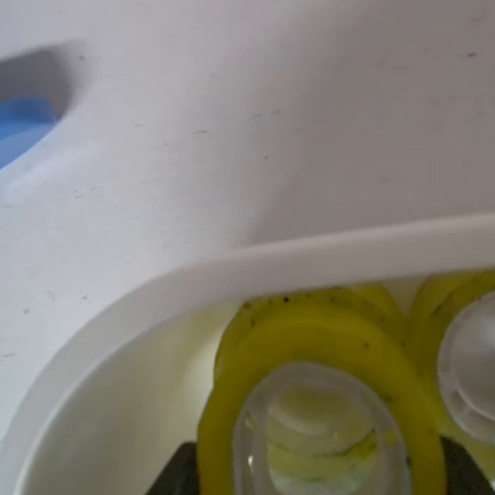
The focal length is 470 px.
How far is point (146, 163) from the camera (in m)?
0.130
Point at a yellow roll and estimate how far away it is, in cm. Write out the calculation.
Pixel: (325, 338)
Opposite edges: (198, 461), (442, 461)
Size in the image = 442 - 198 = 244 px
Physical size: about 3.9 cm
Depth = focal length * physical size / size in the image = 470 * 3.9 / 244 = 7.5 cm
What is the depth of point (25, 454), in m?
0.070
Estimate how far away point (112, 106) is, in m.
0.129
